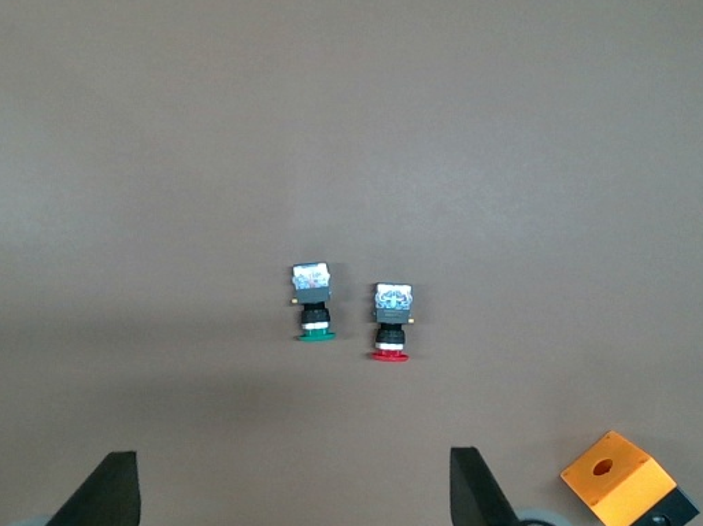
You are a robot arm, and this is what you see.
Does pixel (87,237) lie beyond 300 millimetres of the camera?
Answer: Yes.
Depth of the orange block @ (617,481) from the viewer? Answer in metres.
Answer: Around 0.482 metres.
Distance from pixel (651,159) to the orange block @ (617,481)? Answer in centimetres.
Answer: 31.3 centimetres
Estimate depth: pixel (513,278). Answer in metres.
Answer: Somewhere near 0.548 metres.
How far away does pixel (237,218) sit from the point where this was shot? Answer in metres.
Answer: 0.548 metres or so.
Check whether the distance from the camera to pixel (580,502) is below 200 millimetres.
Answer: No.
